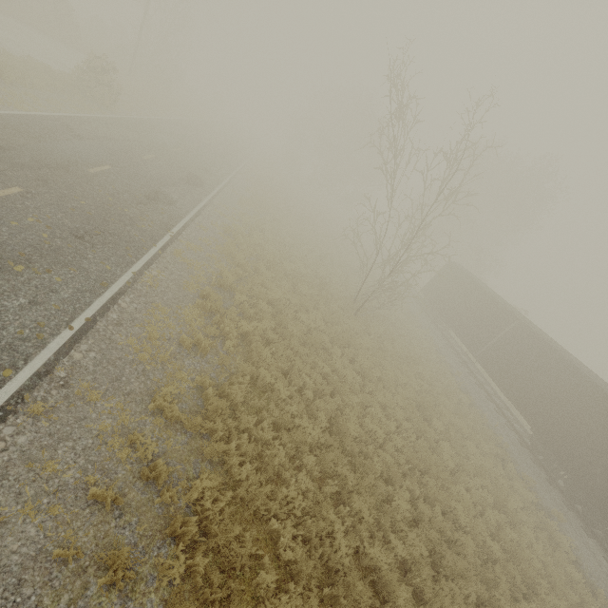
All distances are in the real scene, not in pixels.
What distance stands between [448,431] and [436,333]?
1203 cm

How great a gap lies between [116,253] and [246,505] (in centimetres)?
775

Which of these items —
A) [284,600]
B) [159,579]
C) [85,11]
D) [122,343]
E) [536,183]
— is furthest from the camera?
[85,11]

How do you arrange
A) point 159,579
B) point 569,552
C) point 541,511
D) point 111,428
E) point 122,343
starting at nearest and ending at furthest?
point 159,579 → point 111,428 → point 122,343 → point 569,552 → point 541,511

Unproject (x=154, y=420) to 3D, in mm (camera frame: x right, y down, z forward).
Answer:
(-3043, 2367, 6184)

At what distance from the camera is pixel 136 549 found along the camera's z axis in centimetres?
414

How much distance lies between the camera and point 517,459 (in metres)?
15.1

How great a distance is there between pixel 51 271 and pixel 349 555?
9273mm

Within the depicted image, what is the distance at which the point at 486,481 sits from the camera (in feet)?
39.3

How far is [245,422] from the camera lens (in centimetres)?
723

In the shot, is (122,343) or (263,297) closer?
(122,343)

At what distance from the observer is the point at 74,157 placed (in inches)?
465

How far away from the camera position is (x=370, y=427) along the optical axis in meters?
10.0

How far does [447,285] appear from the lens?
25.7m

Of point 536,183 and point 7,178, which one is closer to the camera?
point 7,178

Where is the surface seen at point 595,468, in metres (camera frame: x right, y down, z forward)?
(12.59, 7.13, 13.15)

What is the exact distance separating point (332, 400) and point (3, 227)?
994 cm

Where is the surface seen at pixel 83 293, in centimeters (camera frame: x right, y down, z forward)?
(-531, -26, 731)

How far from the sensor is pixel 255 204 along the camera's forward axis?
21.7m

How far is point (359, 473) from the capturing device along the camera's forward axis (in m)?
8.44

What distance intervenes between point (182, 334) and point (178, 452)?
3.11m

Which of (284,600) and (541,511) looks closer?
(284,600)
